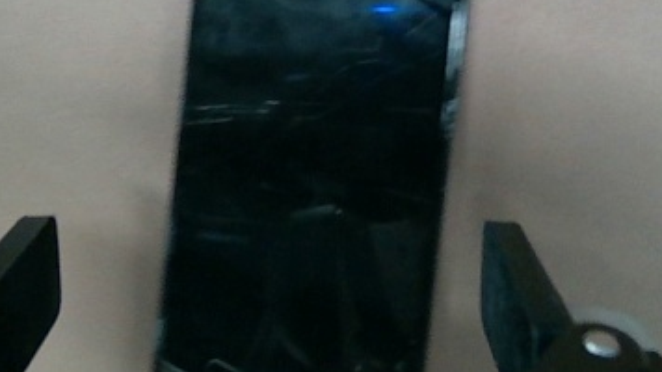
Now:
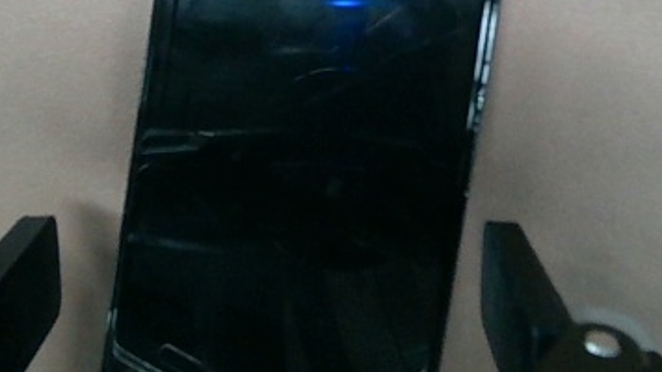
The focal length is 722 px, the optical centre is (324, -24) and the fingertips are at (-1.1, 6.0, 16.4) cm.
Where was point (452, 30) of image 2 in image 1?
[425, 56]
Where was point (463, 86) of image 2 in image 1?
[435, 102]
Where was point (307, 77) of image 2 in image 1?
[313, 96]
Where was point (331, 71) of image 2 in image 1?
[331, 91]
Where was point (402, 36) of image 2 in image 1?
[386, 62]
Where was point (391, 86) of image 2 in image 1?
[384, 102]
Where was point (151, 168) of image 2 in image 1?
[189, 173]
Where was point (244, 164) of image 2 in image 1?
[265, 168]
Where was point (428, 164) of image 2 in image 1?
[411, 166]
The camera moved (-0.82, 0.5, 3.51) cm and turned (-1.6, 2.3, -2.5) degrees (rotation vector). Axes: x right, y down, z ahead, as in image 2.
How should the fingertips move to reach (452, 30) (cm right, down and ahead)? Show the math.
In image 1: (425, 56)
Lens distortion: small
With the camera's turn undone = (425, 56) rotated by (1.6, -2.3, 2.5) degrees = (392, 39)
Disparity in x = 392 - 452 = -60 px
Pixels from centre = 392 - 324 = 68 px
Depth = (focal length * move right - pixels from centre * move ahead) / disparity = (722 * (-0.82) - 68 * 3.51) / (-60) = (-592.04 - 238.68) / (-60) = -830.72 / (-60) = 13.8 cm
Right of the camera = (x - centre x) * depth / focal length = (452 - 324) * 13.8 / 722 = 2.4 cm
Down from the camera = (y - centre y) * depth / focal length = (30 - (-24)) * 13.8 / 722 = 1.0 cm
Offset = (right, down, depth) - fingertips = (2.4, 1.0, 13.8) - (-1.1, 6.0, 16.4) = (3.5, -5.0, -2.6) cm
Would closing now pinch that exact spot? no
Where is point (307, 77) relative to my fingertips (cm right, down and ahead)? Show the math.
In image 1: (313, 96)
Lens distortion: small
With the camera's turn undone = (313, 96) rotated by (1.6, -2.3, 2.5) degrees = (279, 74)
Disparity in x = 279 - 307 = -28 px
Pixels from centre = 279 - 324 = -45 px
Depth = (focal length * move right - pixels from centre * move ahead) / disparity = (722 * (-0.82) - (-45) * 3.51) / (-28) = (-592.04 - (-157.95)) / (-28) = -434.09 / (-28) = 15.5 cm
Right of the camera = (x - centre x) * depth / focal length = (307 - 324) * 15.5 / 722 = -0.4 cm
Down from the camera = (y - centre y) * depth / focal length = (77 - (-24)) * 15.5 / 722 = 2.2 cm
Offset = (right, down, depth) - fingertips = (-0.4, 2.2, 15.5) - (-1.1, 6.0, 16.4) = (0.7, -3.8, -0.9) cm
Would closing now pinch that exact spot? no
